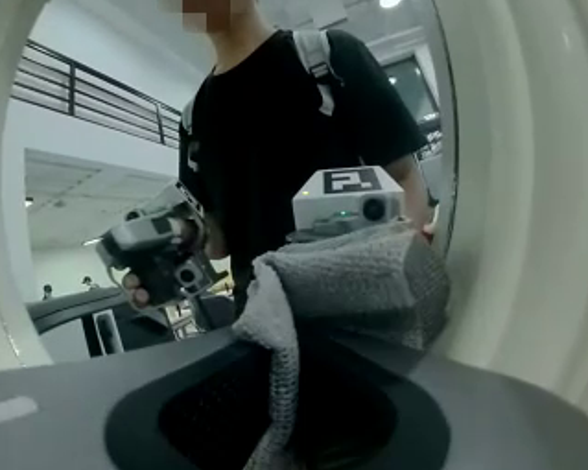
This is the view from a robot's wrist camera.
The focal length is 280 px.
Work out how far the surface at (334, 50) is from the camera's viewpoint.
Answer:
17.0 inches from the camera.
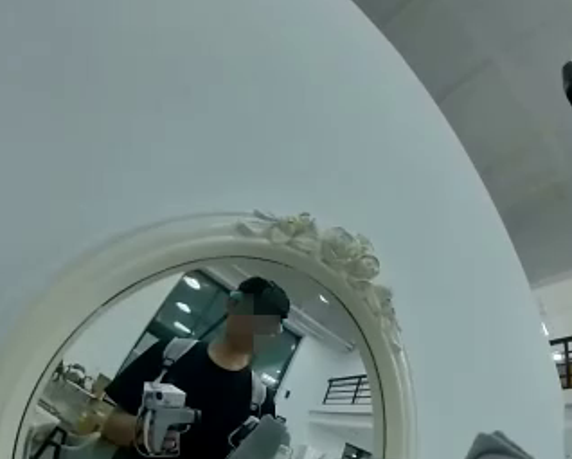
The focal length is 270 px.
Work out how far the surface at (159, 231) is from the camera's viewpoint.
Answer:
11.4 inches from the camera.
